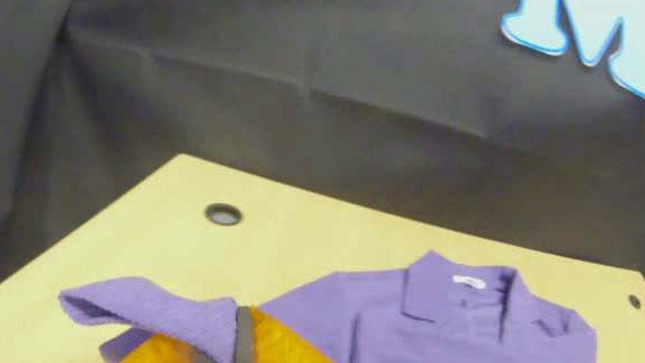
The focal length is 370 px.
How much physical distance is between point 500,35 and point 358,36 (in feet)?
0.876

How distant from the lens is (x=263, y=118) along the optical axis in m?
0.689

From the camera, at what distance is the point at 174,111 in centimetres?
72.4

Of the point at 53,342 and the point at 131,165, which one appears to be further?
the point at 131,165

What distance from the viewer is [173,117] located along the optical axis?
0.731 meters

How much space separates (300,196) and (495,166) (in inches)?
14.59

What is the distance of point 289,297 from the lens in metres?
0.390

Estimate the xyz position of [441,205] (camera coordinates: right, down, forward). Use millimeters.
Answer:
(234, 55, 676)

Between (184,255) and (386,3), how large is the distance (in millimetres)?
561

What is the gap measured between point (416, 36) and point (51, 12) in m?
0.884

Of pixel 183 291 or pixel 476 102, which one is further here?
pixel 476 102

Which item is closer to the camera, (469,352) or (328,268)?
(469,352)

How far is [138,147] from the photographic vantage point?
0.782m

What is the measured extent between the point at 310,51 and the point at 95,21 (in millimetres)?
560

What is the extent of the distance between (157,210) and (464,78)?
1.826 feet

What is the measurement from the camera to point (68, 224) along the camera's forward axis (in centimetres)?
96.1

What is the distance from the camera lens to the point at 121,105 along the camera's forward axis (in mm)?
750

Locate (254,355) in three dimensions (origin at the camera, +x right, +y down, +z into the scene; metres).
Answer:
(-0.018, 0.064, 0.103)

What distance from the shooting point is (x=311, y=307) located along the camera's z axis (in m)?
0.387

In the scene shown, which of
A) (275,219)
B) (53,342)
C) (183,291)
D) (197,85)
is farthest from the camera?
(197,85)

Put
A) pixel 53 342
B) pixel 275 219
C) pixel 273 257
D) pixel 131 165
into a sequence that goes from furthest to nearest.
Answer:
pixel 131 165 → pixel 275 219 → pixel 273 257 → pixel 53 342

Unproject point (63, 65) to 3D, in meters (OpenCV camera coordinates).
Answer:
(-0.676, -0.354, 0.735)

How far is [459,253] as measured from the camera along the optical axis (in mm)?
602
